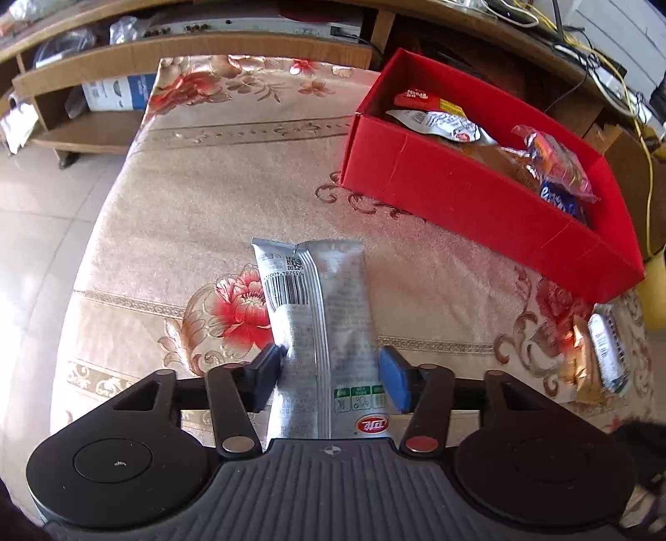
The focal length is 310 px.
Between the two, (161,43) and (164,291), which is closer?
(164,291)

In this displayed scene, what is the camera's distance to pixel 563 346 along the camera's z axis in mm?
203

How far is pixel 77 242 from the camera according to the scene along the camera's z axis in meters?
0.45

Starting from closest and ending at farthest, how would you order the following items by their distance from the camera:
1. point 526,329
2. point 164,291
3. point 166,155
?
point 164,291 → point 526,329 → point 166,155

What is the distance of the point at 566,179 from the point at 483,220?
4.03 inches

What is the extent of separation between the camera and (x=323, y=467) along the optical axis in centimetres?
5.4

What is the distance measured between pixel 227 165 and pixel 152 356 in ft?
0.51

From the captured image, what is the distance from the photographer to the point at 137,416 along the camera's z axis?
6.2 centimetres

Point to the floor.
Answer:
(38, 233)

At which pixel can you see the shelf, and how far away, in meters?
[187, 50], 0.282 meters

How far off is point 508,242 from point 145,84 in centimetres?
60.2

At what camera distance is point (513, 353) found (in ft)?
0.63

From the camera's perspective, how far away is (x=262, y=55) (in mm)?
295

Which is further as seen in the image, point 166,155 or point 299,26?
point 299,26

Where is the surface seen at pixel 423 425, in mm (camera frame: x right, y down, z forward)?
(22, 35, 68)

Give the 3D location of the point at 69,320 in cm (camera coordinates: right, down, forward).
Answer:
(-17.4, 2.6, 15.0)

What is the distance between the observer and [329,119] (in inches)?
10.94

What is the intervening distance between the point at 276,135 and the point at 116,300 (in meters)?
0.19

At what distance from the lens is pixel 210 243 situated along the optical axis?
0.631 ft
